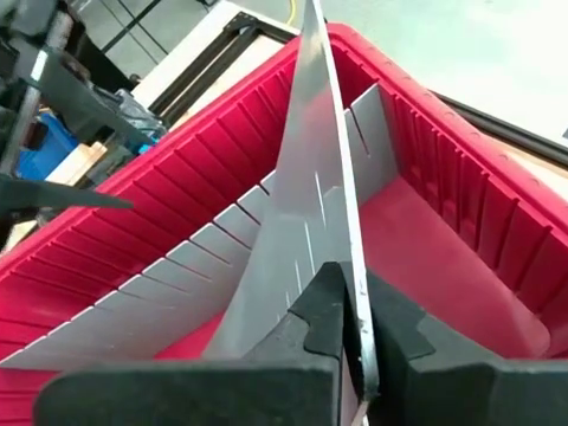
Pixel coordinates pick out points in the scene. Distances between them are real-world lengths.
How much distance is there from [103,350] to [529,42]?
174.2 centimetres

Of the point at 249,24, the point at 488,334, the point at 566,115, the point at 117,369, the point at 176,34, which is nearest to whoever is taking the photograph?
the point at 117,369

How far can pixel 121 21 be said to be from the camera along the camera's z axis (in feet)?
8.777

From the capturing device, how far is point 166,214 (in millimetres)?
482

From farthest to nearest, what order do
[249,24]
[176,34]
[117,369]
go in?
[176,34]
[249,24]
[117,369]

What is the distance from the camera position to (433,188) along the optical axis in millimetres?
442

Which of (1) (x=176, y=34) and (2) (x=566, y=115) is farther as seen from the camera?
(1) (x=176, y=34)

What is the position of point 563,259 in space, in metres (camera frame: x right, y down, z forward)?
(0.213, 0.035, 0.272)

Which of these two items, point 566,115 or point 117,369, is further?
point 566,115

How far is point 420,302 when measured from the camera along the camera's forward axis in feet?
1.472

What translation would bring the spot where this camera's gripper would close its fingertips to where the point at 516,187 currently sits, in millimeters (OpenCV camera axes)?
(163, -39, 176)

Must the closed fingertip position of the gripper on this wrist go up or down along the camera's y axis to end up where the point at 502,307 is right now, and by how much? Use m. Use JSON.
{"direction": "down", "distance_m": 0.087}

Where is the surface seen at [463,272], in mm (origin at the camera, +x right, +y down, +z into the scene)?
(216, 72, 442)

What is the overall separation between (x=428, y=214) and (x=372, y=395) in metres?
0.449

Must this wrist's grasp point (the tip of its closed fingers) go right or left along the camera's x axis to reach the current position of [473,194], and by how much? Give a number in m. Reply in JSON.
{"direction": "right", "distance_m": 0.163}

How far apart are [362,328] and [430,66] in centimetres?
172.1

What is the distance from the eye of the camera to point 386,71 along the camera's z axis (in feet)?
1.268

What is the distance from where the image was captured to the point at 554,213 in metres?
0.263

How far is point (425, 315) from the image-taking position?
0.234ft

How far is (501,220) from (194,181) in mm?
340

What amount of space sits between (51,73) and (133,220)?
0.226 metres

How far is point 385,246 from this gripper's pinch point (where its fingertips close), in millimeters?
405

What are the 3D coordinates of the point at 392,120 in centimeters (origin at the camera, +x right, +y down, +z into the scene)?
(12.3, -10.5, 42.3)

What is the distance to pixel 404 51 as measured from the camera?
164.3 centimetres

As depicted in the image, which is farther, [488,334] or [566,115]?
[566,115]

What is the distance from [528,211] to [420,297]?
0.202 m

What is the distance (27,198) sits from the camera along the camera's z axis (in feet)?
0.869
